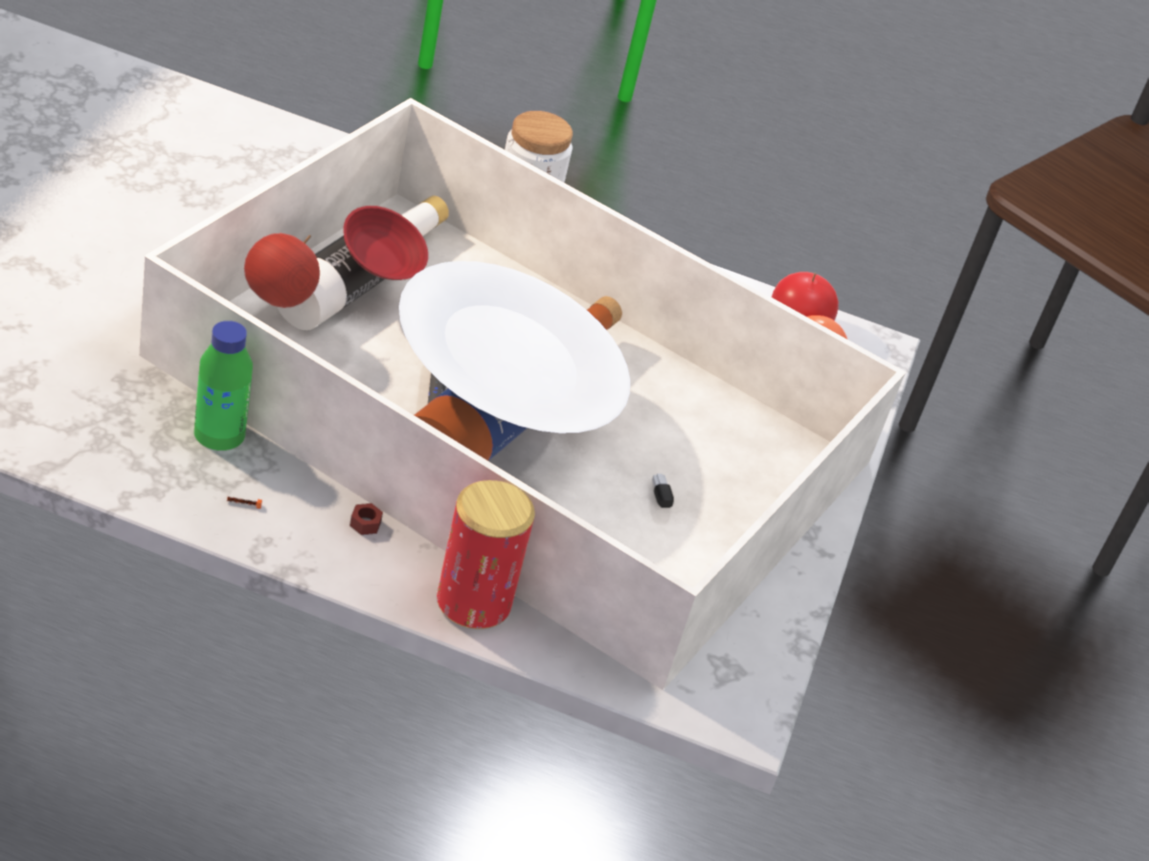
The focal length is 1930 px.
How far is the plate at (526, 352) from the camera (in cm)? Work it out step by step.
Real span ≈ 23.0 cm
Endpoints: (403, 291), (625, 402)
Span in the image = sqrt((625 - 403)^2 + (402 - 291)^2) = 248 px
Depth = focal length * real span / span in the image = 1930 * 23.0 / 248 = 179.0 cm
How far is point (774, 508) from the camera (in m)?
1.670
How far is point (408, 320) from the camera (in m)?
1.747
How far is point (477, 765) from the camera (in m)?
2.419
